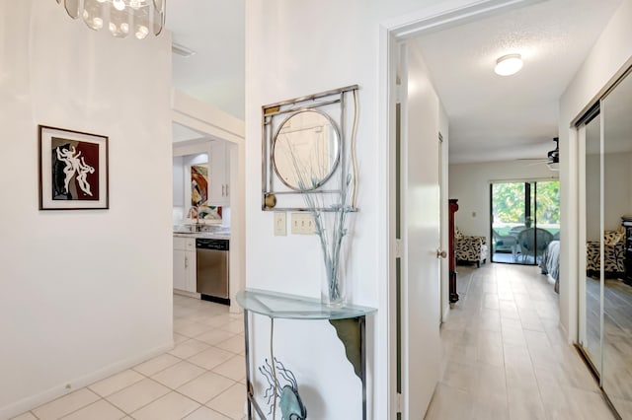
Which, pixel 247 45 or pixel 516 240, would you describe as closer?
pixel 247 45

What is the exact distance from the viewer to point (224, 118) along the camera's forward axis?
3434 millimetres

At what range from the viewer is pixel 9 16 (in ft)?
6.06

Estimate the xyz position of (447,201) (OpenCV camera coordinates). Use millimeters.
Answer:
(1592, -101, 3684)

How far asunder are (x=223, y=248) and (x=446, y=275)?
275 cm

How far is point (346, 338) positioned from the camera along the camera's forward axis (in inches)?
52.5

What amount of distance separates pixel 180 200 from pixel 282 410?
4502mm

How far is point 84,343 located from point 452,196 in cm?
791

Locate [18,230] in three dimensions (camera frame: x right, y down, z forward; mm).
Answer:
(-1833, 125, 1878)

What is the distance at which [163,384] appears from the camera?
2189 mm

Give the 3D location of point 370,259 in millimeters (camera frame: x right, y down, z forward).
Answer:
(253, 230, 1406)

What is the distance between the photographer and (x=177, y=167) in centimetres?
516

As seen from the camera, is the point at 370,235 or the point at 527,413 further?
the point at 527,413

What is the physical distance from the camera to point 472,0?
3.93 feet

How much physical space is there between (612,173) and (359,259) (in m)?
1.89

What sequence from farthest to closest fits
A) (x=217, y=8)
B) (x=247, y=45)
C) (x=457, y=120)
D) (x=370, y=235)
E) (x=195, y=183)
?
1. (x=195, y=183)
2. (x=457, y=120)
3. (x=217, y=8)
4. (x=247, y=45)
5. (x=370, y=235)

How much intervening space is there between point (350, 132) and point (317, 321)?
960mm

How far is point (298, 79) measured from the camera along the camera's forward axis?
1.62m

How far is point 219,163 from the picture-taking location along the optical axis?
14.2 feet

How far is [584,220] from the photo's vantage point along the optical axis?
2523mm

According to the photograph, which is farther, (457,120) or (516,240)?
(516,240)

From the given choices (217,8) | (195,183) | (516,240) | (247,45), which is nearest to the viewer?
(247,45)

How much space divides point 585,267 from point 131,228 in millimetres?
3706
